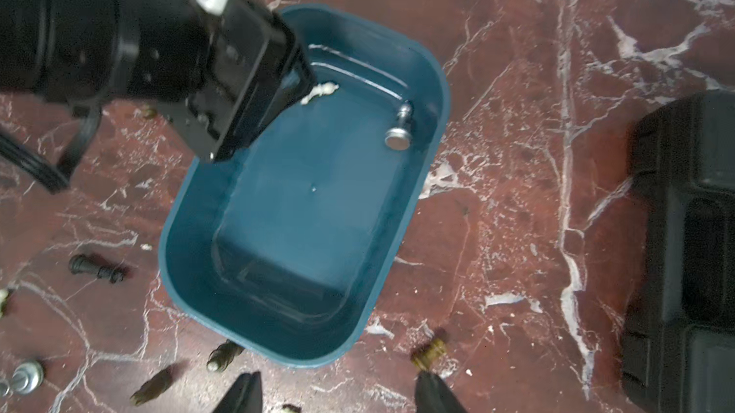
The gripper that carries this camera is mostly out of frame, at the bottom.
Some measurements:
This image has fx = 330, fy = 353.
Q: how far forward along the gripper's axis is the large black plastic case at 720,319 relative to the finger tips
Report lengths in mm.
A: 118 millimeters.
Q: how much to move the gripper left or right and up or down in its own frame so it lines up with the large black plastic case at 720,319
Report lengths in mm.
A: 278 millimeters to the right; 90 millimeters down.
